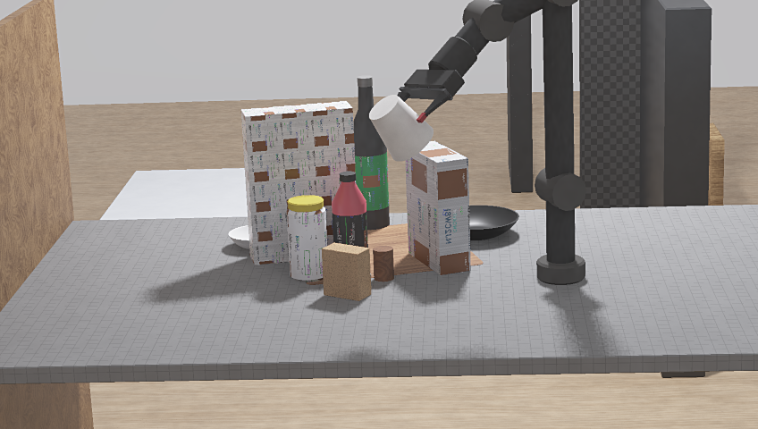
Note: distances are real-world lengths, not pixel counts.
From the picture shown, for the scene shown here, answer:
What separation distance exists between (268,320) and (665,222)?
0.894 metres

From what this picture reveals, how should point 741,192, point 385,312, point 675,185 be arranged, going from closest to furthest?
1. point 385,312
2. point 675,185
3. point 741,192

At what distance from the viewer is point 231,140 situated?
22.617 ft

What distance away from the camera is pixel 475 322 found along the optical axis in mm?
2741

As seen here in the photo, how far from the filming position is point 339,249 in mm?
2869

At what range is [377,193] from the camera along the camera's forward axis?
10.687 ft

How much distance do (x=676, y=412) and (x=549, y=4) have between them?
1523 mm

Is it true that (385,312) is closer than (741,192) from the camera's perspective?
Yes

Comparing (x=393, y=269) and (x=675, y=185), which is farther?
(x=675, y=185)

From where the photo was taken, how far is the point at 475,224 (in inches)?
128.39

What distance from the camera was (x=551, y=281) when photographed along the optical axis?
290.6cm

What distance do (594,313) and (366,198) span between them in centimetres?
65.8

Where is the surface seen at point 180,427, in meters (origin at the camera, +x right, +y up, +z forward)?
(-0.484, -0.518, 4.014)

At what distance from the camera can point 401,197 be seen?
5.948 m

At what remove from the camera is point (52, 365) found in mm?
2620

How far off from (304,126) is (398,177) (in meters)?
3.193

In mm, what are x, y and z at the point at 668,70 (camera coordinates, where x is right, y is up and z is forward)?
(697, 348, 3977)

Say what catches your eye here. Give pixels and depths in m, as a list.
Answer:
- bottle (349,213): 2.992 m
